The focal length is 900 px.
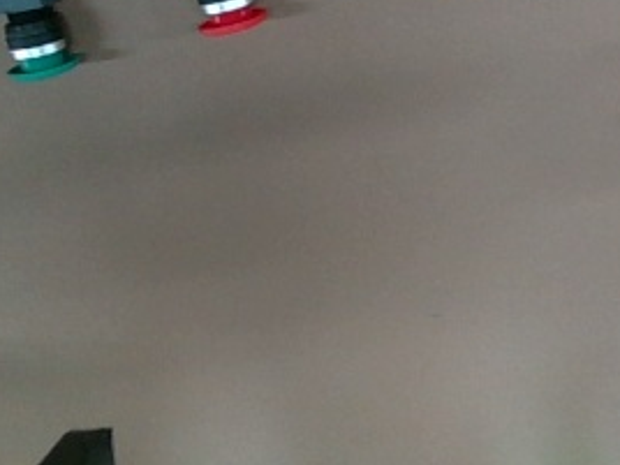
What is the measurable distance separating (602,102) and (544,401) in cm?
22.4

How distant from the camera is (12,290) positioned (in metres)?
0.623

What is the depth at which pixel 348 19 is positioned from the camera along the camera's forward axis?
49.7cm

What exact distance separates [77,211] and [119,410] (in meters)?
0.158

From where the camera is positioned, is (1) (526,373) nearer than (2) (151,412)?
Yes

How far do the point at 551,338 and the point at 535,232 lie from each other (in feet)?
0.273

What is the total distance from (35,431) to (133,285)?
0.150m

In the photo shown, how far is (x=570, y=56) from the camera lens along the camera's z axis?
0.489 meters

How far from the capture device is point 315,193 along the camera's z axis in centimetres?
55.7

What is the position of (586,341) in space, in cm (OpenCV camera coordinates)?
(18.4, 7.2, 58.8)

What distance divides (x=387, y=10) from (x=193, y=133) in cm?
14.0

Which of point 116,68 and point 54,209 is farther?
point 54,209

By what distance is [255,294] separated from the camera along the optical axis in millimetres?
602

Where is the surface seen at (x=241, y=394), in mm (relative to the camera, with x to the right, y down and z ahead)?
(-44, 109, 646)

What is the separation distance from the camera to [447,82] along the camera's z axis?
0.508m

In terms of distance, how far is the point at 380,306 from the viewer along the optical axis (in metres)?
0.594

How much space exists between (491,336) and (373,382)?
89mm

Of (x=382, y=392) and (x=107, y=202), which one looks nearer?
(x=107, y=202)

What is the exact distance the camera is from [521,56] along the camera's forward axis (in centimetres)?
49.3

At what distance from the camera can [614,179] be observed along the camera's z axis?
0.525 m

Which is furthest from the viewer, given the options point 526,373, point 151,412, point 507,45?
point 151,412

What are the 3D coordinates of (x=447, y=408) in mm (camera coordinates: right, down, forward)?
(97, 120, 631)

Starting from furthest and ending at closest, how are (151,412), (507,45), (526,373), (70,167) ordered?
1. (151,412)
2. (526,373)
3. (70,167)
4. (507,45)
